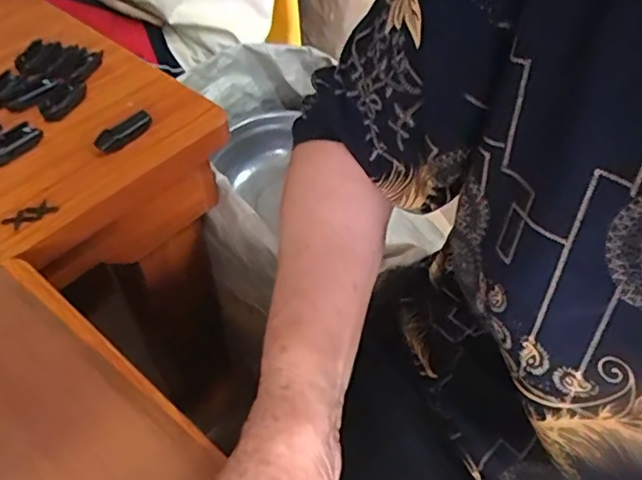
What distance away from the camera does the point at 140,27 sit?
2.851 ft

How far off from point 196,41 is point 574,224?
2.417ft

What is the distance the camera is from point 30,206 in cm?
45.7

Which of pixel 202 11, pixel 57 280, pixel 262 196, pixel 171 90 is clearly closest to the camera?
pixel 57 280

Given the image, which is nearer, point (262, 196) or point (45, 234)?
point (45, 234)

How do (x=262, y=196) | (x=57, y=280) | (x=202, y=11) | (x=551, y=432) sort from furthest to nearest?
1. (x=202, y=11)
2. (x=262, y=196)
3. (x=57, y=280)
4. (x=551, y=432)

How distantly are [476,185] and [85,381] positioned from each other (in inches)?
10.39

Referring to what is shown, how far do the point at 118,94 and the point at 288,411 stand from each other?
1.326 ft

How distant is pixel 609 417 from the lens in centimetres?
29.8

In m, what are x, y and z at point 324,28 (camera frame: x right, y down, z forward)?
(0.008, -0.516, 1.438)

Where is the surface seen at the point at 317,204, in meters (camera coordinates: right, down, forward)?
(-0.002, -0.021, 0.354)

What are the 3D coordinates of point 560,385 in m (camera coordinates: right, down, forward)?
(0.124, 0.075, 0.305)

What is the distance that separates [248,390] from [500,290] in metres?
0.724

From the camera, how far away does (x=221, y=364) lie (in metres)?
0.932

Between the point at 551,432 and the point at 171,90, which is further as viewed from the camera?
the point at 171,90

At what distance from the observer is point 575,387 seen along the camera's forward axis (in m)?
0.301

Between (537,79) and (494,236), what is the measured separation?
0.298ft

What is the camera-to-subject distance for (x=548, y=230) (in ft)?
0.891

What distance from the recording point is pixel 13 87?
55.3 centimetres

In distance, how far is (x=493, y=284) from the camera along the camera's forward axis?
1.038ft

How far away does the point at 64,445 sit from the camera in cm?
34.5

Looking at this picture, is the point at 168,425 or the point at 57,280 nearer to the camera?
the point at 168,425

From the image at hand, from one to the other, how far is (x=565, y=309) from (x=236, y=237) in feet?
1.208
